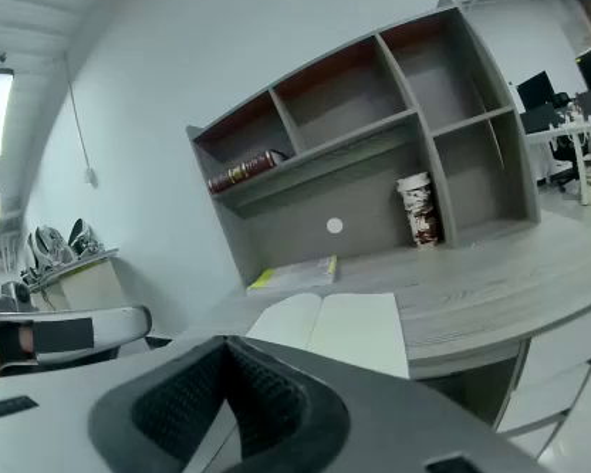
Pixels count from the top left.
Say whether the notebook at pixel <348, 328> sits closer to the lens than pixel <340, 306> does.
yes
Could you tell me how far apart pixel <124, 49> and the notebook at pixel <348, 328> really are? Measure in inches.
60.5in
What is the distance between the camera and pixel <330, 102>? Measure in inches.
23.6in
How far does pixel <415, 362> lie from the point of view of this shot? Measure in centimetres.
26.0cm
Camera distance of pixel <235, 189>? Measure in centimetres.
62.0cm
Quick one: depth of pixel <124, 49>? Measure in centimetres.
66.9cm
